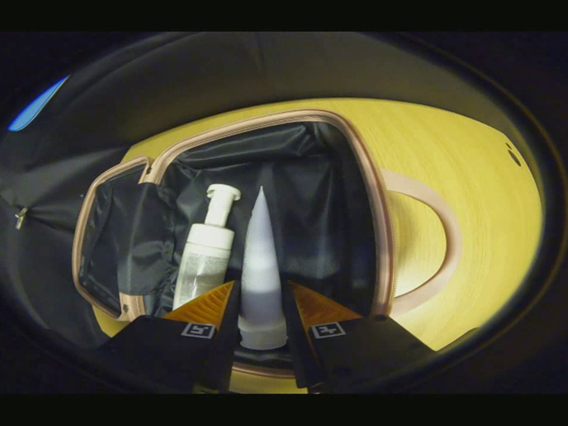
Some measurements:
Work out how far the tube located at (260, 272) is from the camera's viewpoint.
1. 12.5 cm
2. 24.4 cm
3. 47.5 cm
1.
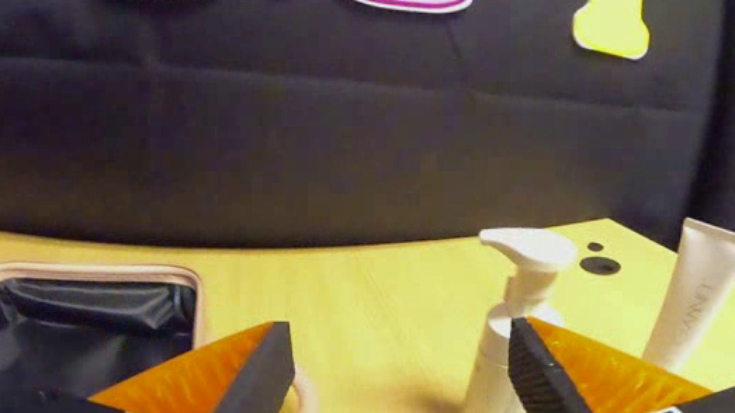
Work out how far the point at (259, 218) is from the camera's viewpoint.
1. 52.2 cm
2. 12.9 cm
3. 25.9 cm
1.
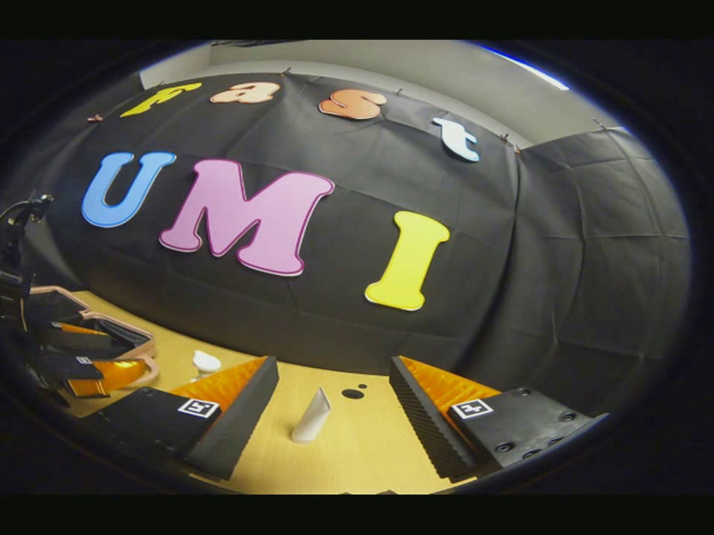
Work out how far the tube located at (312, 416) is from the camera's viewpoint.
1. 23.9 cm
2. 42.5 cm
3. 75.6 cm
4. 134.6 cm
1.
